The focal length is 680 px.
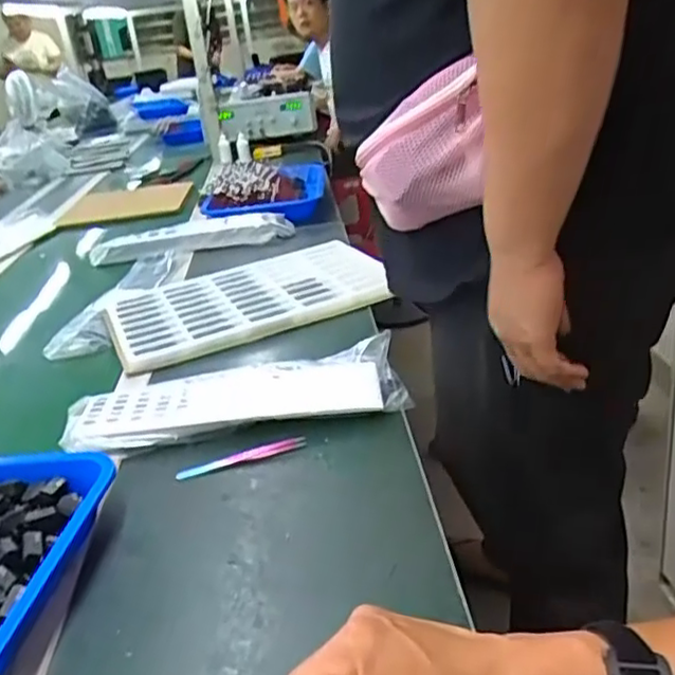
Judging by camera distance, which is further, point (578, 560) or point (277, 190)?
point (277, 190)

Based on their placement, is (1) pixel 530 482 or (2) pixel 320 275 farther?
(2) pixel 320 275

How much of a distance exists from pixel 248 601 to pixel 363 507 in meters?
0.133

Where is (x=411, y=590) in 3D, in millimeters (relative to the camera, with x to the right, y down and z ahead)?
(55, 190, 508)

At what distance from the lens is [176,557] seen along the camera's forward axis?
0.560 metres

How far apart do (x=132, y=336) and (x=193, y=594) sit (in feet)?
1.582

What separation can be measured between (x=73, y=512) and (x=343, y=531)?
0.239 meters

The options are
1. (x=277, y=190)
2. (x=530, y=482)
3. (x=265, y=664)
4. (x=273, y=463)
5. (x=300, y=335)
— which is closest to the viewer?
(x=265, y=664)

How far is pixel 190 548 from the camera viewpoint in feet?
1.860

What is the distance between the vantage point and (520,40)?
1.350ft

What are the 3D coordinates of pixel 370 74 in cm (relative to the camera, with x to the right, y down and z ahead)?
(3.8, -30.1, 77.6)

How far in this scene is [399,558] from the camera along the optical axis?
536 millimetres

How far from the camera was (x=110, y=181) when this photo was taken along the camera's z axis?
204.9 centimetres

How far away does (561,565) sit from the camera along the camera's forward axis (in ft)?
2.793

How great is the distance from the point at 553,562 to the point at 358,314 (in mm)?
411

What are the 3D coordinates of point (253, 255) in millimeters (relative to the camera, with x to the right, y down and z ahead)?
(-163, -159, 1315)

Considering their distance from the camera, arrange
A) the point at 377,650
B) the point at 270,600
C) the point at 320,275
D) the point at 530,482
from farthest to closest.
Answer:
the point at 320,275 > the point at 530,482 > the point at 270,600 > the point at 377,650

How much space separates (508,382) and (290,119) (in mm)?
1490

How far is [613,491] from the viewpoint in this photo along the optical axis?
82.9 cm

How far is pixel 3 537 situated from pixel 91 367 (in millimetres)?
422

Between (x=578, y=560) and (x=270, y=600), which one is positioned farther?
(x=578, y=560)

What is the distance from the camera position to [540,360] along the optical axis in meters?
0.608

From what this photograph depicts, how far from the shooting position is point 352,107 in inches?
29.69
